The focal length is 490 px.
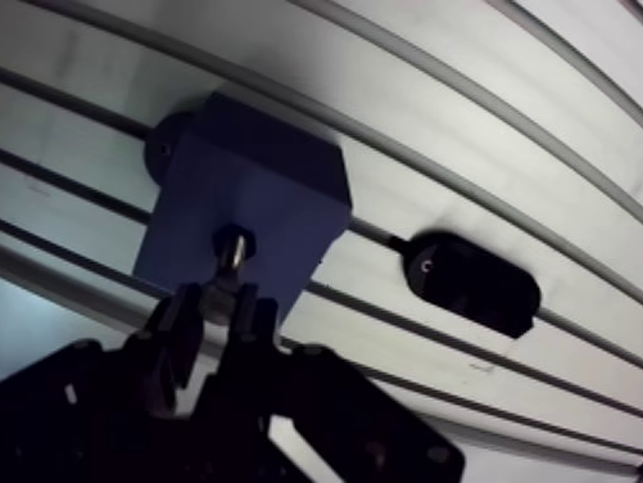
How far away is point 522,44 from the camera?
23.1 centimetres

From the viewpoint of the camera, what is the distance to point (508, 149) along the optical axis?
0.262 meters

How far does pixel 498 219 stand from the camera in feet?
0.931

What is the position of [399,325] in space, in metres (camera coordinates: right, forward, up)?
(0.053, 0.326, -0.056)

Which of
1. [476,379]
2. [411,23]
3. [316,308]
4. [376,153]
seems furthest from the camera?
[476,379]

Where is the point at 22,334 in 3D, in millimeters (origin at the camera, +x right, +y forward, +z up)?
(-217, 305, -66)

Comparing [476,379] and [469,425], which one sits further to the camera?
[469,425]

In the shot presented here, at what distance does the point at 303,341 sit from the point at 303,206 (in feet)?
0.501

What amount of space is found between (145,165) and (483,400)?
305 mm

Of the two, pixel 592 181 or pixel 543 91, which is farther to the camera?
pixel 592 181

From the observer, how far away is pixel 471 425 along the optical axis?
0.388m

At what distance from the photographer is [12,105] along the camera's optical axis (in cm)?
23.5

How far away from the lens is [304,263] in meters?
0.213

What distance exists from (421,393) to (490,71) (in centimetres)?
24.2

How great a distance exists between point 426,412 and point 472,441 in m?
0.056

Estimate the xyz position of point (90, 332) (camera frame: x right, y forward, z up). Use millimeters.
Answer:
(-156, 302, -61)

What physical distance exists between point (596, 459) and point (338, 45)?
48.8cm

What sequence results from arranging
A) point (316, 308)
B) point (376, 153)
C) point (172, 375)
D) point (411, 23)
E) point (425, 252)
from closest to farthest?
point (172, 375), point (411, 23), point (376, 153), point (425, 252), point (316, 308)

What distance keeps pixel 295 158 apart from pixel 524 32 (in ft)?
0.460

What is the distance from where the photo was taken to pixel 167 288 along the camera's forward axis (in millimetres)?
216

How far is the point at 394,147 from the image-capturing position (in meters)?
0.268

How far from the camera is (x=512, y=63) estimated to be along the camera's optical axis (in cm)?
23.6
